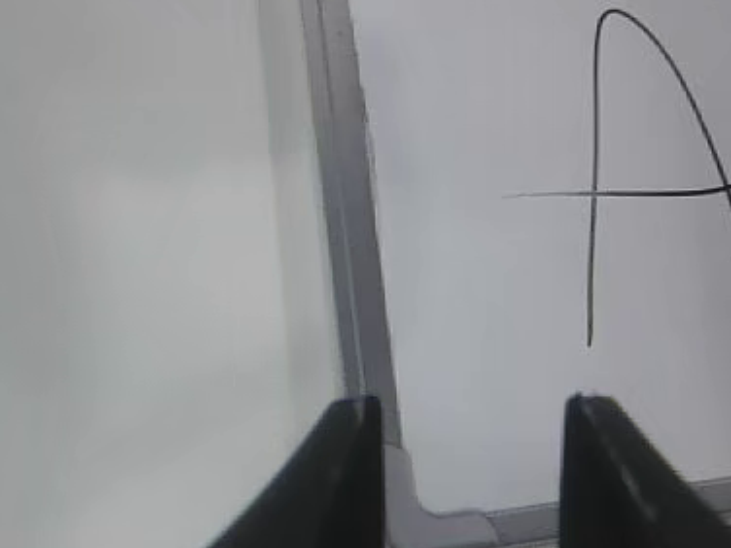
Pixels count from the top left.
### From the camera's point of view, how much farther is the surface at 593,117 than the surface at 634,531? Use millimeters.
245 mm

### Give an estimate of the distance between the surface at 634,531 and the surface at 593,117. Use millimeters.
264 mm

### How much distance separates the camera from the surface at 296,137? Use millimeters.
330 mm

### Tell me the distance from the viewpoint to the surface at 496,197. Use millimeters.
323 mm

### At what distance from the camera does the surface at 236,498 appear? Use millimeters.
303 mm

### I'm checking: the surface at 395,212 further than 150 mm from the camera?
Yes

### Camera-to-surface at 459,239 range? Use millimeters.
319 mm

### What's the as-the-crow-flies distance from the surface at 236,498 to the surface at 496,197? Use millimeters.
128 mm

